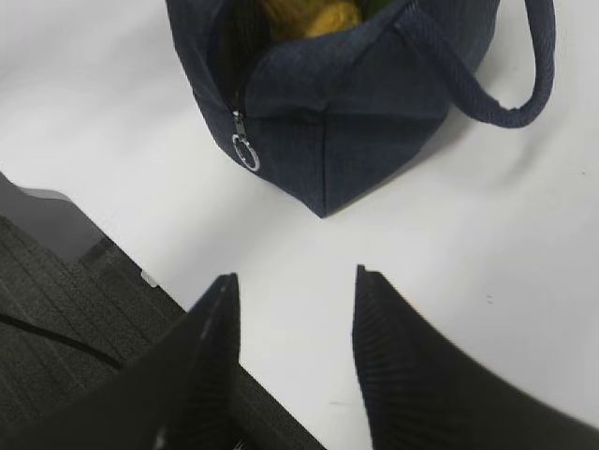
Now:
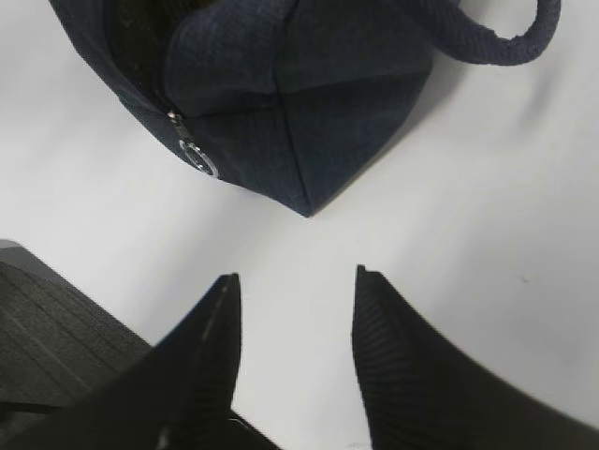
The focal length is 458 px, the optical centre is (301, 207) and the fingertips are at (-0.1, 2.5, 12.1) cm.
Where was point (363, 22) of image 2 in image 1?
[404, 76]
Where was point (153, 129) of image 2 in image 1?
[213, 122]
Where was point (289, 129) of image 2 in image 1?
[325, 143]
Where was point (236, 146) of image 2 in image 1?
[278, 148]
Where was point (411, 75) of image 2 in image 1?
[429, 120]
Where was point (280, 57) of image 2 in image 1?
[341, 89]
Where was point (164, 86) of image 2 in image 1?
[245, 92]
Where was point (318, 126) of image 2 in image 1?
[348, 145]
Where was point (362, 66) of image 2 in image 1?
[395, 106]
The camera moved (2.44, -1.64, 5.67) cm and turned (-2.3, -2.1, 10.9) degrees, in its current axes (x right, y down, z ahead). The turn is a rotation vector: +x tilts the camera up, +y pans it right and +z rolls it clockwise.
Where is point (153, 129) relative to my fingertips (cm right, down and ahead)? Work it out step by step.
Match in image 1: (213, 122)
Lens distortion: small
Corrected for the turn = (213, 122) rotated by (2.3, 2.1, -10.9) degrees = (213, 120)
Disparity in x = 213 - 153 = 60 px
Pixels from centre = 213 - 301 = -88 px
Depth = (focal length * move right - pixels from centre * move ahead) / disparity = (458 * 2.44 - (-88) * 5.67) / 60 = (1117.52 - (-498.96)) / 60 = 1616.48 / 60 = 26.9 cm
Right of the camera = (x - centre x) * depth / focal length = (153 - 301) * 26.9 / 458 = -8.7 cm
Down from the camera = (y - centre y) * depth / focal length = (129 - 207) * 26.9 / 458 = -4.6 cm
From the fingertips = (right, down, depth) - fingertips = (-8.7, -4.6, 26.9) - (-0.1, 2.5, 12.1) = (-8.6, -7.1, 14.8) cm
Is that point where the fingertips would close? no
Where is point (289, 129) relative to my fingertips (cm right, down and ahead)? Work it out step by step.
Match in image 1: (325, 143)
Lens distortion: small
Corrected for the turn = (325, 143) rotated by (2.3, 2.1, -10.9) degrees = (328, 119)
Disparity in x = 328 - 289 = 39 px
Pixels from centre = 328 - 301 = 27 px
Depth = (focal length * move right - pixels from centre * move ahead) / disparity = (458 * 2.44 - 27 * 5.67) / 39 = (1117.52 - 153.09) / 39 = 964.43 / 39 = 24.7 cm
Right of the camera = (x - centre x) * depth / focal length = (289 - 301) * 24.7 / 458 = -0.6 cm
Down from the camera = (y - centre y) * depth / focal length = (129 - 207) * 24.7 / 458 = -4.2 cm
From the fingertips = (right, down, depth) - fingertips = (-0.6, -4.2, 24.7) - (-0.1, 2.5, 12.1) = (-0.5, -6.7, 12.6) cm
Is that point where the fingertips would close? no
